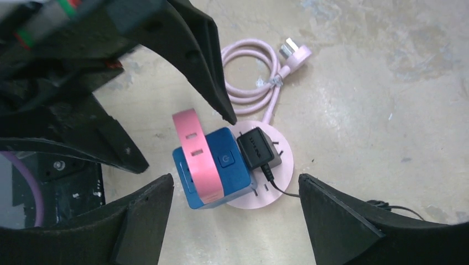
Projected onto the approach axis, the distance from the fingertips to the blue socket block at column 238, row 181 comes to 2cm.
